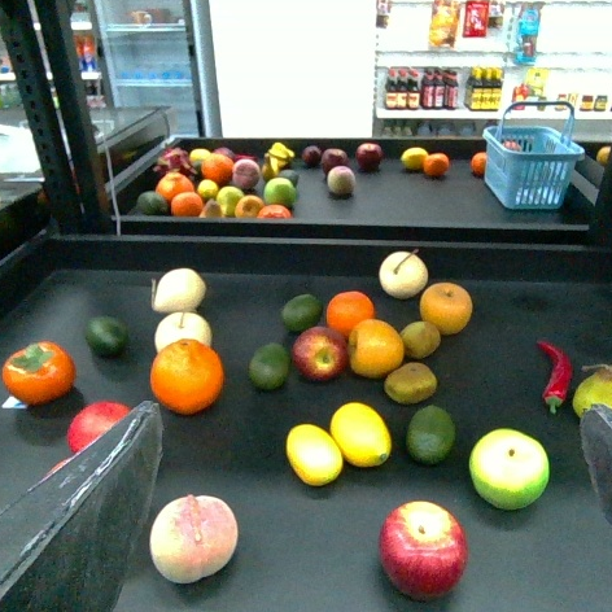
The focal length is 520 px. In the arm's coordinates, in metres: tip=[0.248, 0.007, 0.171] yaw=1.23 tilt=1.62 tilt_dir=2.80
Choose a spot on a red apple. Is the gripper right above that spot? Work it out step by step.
Red apple: pixel (423, 549)
Where the gripper would land: below the picture
Error right in the picture ≈ 0.071 m
Error up in the picture ≈ 0.239 m
Picture right, in the arm's axes = (cos(yaw), sin(yaw)) = (cos(1.23), sin(1.23)) = (0.334, 0.942)
Picture up, in the arm's axes = (-sin(yaw), cos(yaw)) = (-0.942, 0.334)
Move = error right × picture right + error up × picture up = 0.071 × (0.334, 0.942) + 0.239 × (-0.942, 0.334) = (-0.201, 0.147) m
New position = tip + move = (0.248, 0.007) + (-0.201, 0.147) = (0.047, 0.154) m
Distance to move = √((-0.201)² + 0.147²) = 0.249 m
Lined up (within 0.02 m)? 0.249 ≥ 0.02, so no
